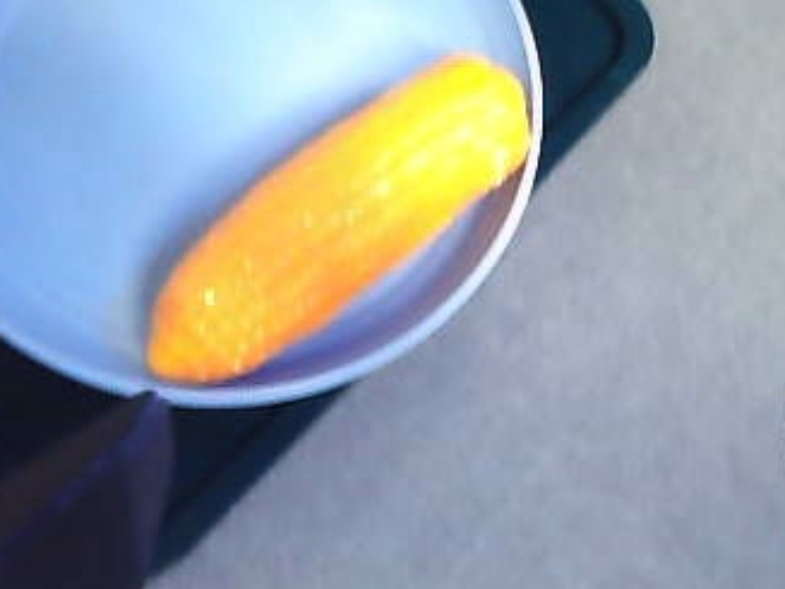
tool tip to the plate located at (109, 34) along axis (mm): 255
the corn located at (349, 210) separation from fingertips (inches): 7.9
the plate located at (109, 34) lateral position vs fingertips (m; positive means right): -0.128
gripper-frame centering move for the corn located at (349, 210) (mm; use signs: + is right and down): (-41, 57)
